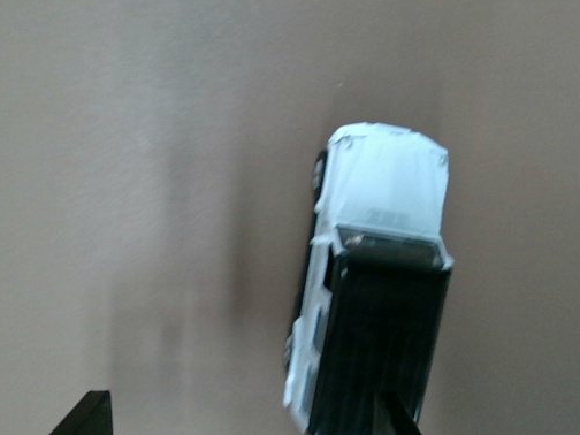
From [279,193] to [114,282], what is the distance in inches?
3.19

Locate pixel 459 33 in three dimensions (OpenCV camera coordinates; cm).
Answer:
(7.3, -8.0, 19.8)

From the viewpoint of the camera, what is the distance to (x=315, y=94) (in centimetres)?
19.3

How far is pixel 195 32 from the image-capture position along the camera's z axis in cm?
18.5

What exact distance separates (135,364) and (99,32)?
14.1 cm

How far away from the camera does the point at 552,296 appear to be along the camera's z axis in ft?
0.700

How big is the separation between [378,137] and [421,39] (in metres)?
0.056

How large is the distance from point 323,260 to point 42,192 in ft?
0.395

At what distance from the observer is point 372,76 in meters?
0.195

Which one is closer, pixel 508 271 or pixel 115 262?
pixel 115 262

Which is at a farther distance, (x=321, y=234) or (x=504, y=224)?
(x=504, y=224)

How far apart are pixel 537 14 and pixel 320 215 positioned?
13.2 centimetres

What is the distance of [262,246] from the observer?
19.6 centimetres

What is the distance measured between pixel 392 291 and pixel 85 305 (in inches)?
5.08

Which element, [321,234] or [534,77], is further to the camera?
[534,77]

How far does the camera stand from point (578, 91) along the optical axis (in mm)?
206

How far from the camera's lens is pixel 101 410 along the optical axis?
0.139 meters

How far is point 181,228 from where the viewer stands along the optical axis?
19.1cm

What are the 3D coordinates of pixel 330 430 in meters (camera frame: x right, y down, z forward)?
(0.015, 0.078, 0.160)

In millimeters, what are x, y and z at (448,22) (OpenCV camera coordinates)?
(68, -84, 197)

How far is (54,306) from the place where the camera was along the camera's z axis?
0.187 metres
